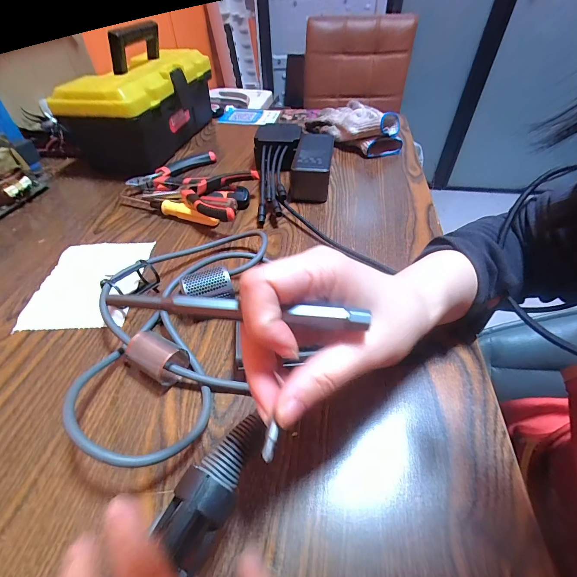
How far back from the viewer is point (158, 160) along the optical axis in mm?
531

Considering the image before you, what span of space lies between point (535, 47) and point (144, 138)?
1.556m

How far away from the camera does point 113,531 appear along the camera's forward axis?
12.0 cm

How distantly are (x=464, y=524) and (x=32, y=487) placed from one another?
0.916ft

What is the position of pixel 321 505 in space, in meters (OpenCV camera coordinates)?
(0.021, 0.138, 0.195)

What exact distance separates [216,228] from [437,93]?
1.305m

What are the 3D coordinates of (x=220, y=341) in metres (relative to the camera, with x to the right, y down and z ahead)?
(-0.063, 0.049, 0.283)

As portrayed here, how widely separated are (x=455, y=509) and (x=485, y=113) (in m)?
1.745

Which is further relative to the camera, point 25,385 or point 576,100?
point 576,100

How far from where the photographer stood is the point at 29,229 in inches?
16.03

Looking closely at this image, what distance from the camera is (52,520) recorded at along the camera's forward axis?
191 mm

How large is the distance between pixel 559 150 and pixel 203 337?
1.988 m

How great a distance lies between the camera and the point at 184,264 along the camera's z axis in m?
0.355

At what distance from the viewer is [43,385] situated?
9.98 inches

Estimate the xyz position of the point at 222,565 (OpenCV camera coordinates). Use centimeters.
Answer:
(-3.8, 16.0, 17.6)

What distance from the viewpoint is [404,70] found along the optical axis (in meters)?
1.002

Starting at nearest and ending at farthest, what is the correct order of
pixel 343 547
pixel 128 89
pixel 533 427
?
1. pixel 343 547
2. pixel 533 427
3. pixel 128 89

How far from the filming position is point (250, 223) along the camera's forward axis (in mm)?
407

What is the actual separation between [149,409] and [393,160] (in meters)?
0.511

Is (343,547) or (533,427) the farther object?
(533,427)

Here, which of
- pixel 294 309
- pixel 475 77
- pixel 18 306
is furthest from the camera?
pixel 475 77

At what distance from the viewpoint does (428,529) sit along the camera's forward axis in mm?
186

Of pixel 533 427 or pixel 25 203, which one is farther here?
pixel 25 203
